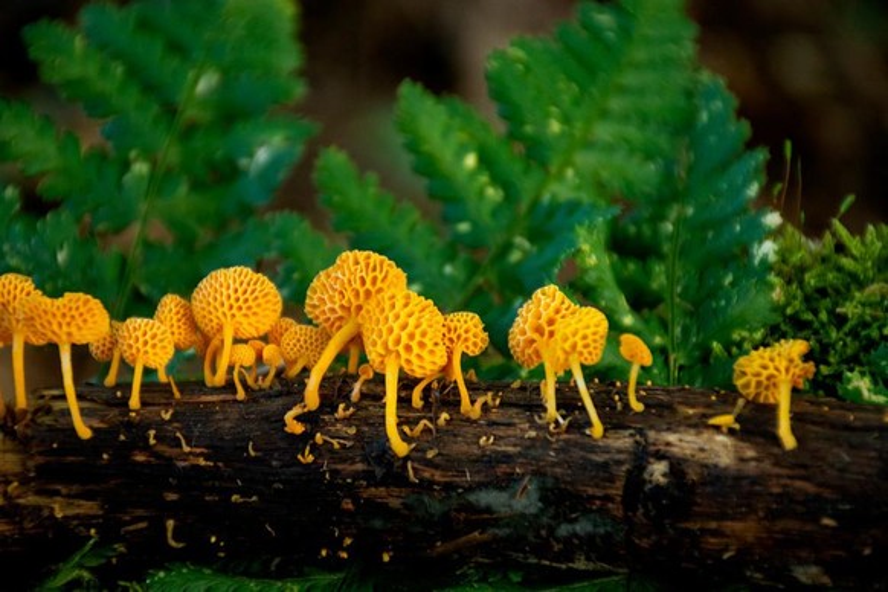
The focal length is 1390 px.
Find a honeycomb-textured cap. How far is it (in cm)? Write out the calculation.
Pixel: (350, 287)
Opposite edges: (305, 313), (392, 261)
Size in pixels = sqrt((392 - 305)^2 + (313 - 261)^2) = 101 px
Actual size ≈ 1.6 cm
Depth = focal length * actual size / size in pixels = 1390 * 1.6 / 101 = 22.0 cm
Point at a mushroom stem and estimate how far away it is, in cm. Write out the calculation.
Pixel: (394, 408)
Opposite edges: (389, 356), (397, 455)
Size in pixels = sqrt((397 - 389)^2 + (455 - 356)^2) = 99 px
Actual size ≈ 1.6 cm
Depth = focal length * actual size / size in pixels = 1390 * 1.6 / 99 = 22.5 cm
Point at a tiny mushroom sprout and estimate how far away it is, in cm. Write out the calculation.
Pixel: (403, 347)
Opposite edges: (397, 455), (405, 290)
Size in pixels = sqrt((405 - 397)^2 + (455 - 290)^2) = 165 px
Actual size ≈ 2.5 cm
Depth = focal length * actual size / size in pixels = 1390 * 2.5 / 165 = 21.1 cm
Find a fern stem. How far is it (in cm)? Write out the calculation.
Pixel: (150, 197)
Opposite edges: (113, 316), (196, 69)
Size in pixels = sqrt((196 - 113)^2 + (316 - 69)^2) = 261 px
Actual size ≈ 5.4 cm
Depth = focal length * actual size / size in pixels = 1390 * 5.4 / 261 = 28.8 cm
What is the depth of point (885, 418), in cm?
20.8
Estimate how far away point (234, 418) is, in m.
0.23
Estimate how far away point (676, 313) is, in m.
0.26
